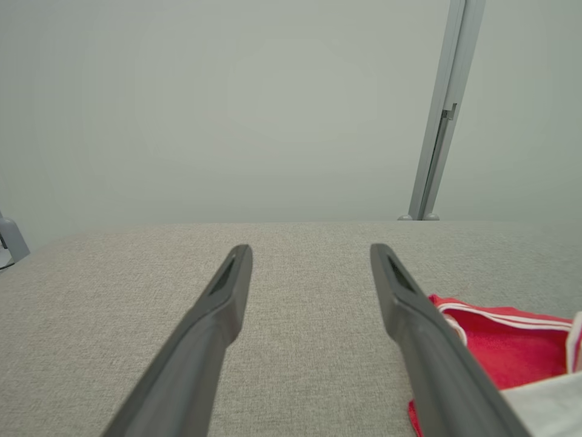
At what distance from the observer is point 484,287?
0.263m

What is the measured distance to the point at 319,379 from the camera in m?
0.192

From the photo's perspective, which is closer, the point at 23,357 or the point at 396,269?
the point at 396,269

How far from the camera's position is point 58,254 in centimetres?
36.7

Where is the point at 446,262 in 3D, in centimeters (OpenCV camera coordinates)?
(16.9, 4.7, 30.6)

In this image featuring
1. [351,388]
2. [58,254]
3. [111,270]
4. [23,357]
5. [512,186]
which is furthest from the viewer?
[512,186]

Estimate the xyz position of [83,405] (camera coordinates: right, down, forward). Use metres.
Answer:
(-0.130, 0.117, 0.187)

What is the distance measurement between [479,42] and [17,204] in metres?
1.053

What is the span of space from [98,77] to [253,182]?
347 millimetres

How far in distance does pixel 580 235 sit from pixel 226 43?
2.159 ft

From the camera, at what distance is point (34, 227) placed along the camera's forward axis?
73.1 centimetres

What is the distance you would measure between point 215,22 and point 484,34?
51.7 cm

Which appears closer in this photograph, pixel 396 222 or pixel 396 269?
pixel 396 269

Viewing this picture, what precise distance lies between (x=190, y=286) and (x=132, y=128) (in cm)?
47.9

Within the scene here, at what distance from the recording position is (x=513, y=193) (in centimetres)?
70.0

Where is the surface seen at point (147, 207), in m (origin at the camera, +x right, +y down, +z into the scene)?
(-0.325, -0.024, 0.710)

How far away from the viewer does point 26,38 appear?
22.04 inches

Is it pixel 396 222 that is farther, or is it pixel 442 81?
pixel 442 81

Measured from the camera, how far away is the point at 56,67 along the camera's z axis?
0.583 meters

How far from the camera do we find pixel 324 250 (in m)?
0.339

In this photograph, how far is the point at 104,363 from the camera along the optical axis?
21.4cm

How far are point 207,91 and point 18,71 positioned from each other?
1.140ft

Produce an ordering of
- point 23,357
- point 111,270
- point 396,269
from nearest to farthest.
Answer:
1. point 396,269
2. point 23,357
3. point 111,270
